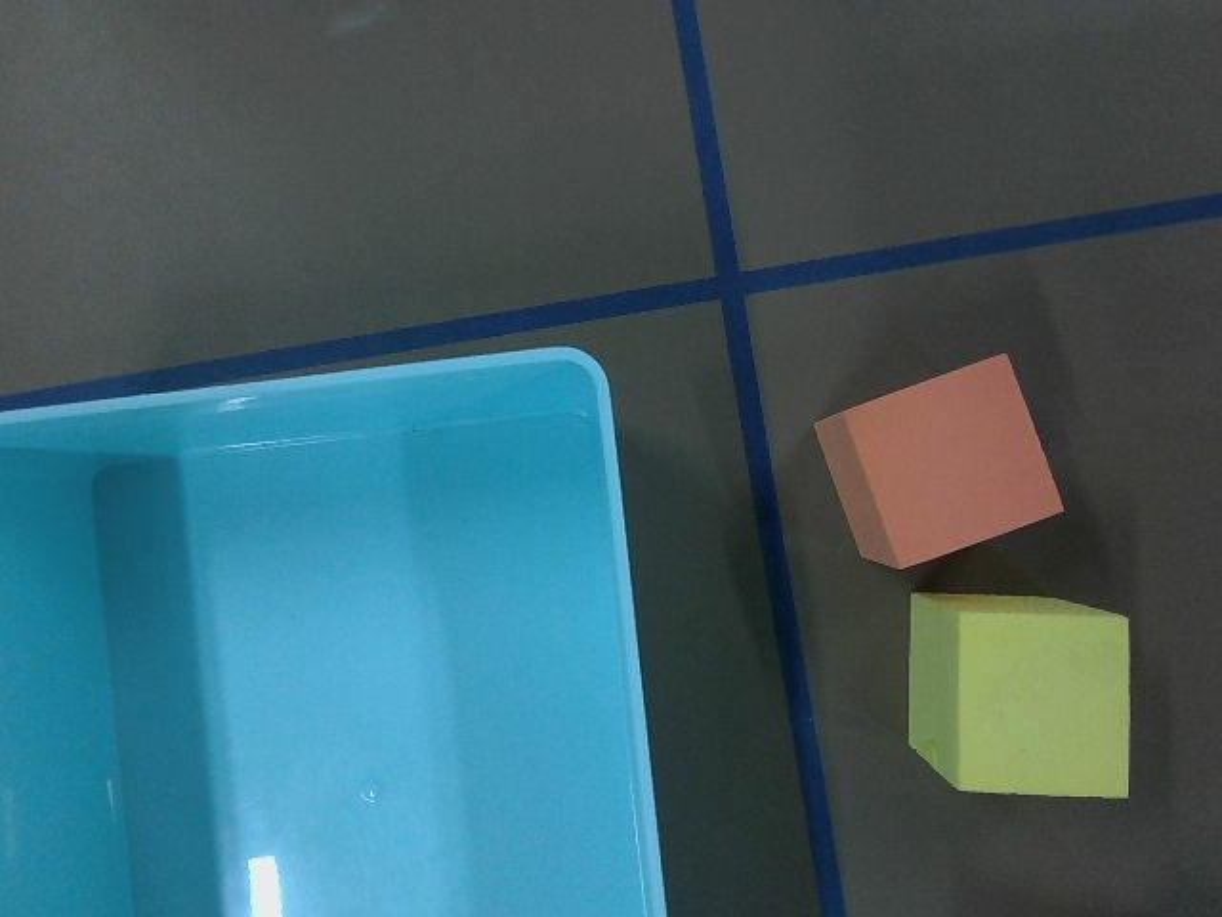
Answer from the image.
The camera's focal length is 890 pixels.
Give me the width of the orange cube, please.
A) 122 millimetres B) 50 millimetres C) 32 millimetres D) 78 millimetres
D) 78 millimetres
How far does the orange cube lie from the point of view of this shot?
A) 322 millimetres B) 159 millimetres
A) 322 millimetres
